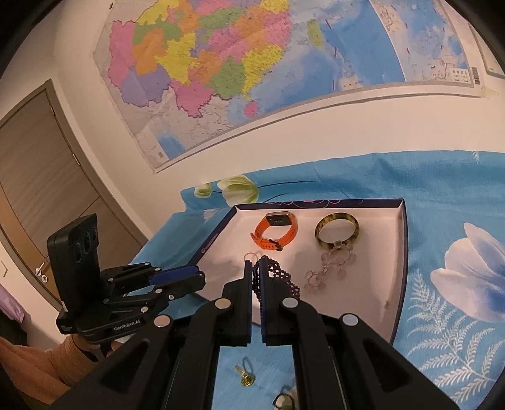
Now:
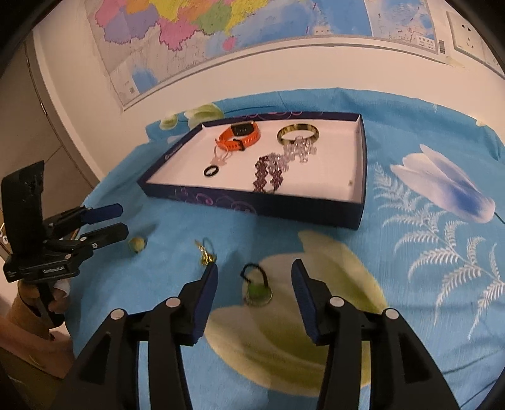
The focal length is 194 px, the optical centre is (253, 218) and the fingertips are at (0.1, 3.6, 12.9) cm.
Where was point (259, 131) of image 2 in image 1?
[296, 222]
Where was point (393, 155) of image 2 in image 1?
[435, 249]
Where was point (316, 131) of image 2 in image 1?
[356, 225]
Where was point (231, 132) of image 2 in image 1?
[267, 223]
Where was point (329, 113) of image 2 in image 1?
[370, 200]
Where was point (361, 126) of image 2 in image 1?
[404, 213]
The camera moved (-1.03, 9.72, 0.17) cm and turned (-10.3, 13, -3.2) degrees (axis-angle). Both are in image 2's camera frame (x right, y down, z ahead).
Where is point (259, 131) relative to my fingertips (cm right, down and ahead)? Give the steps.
In image 1: (296, 222)
Lens distortion: too large to triangulate
Depth: about 29.0 cm
Right of the camera: about 0.9 cm
Down from the camera: about -14.1 cm
From the fingertips = (right, down, depth) - fingertips = (0.9, -14.1, 29.0) - (0.1, 3.6, 12.9) = (0.8, -17.7, 16.1) cm
Would the fingertips close on that exact spot? no
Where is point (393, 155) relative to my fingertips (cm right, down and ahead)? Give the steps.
In image 1: (435, 249)
Lens distortion: too large to triangulate
Depth: about 18.7 cm
Right of the camera: about 17.5 cm
Down from the camera: about -8.0 cm
From the fingertips = (right, down, depth) - fingertips = (17.5, -8.0, 18.7) - (0.1, 3.6, 12.9) = (17.4, -11.6, 5.8) cm
Would the fingertips close on that exact spot? no
